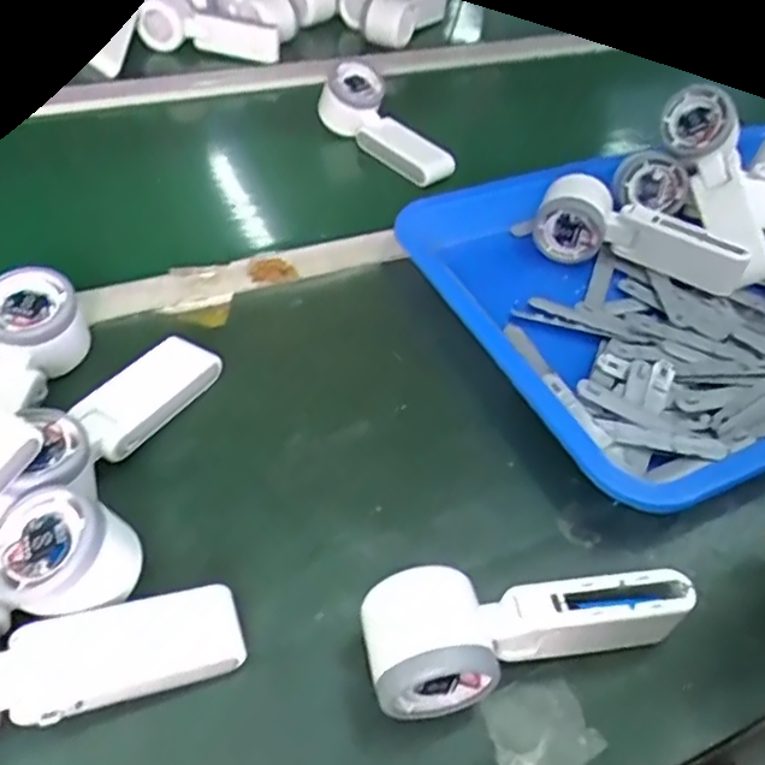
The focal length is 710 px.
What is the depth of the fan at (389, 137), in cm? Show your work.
Opposite edges: (331, 73), (433, 184)
Actual size ≈ 14.5 cm
Apparent size = sqrt((433 - 331)^2 + (184 - 73)^2) = 151 px
Depth = focal length * actual size / apparent size = 710 * 14.5 / 151 = 68.2 cm
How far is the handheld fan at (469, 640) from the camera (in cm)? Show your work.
Opposite edges: (372, 684), (688, 578)
Actual size ≈ 16.8 cm
Apparent size = sqrt((688 - 372)^2 + (684 - 578)^2) = 333 px
Depth = focal length * actual size / apparent size = 710 * 16.8 / 333 = 35.8 cm
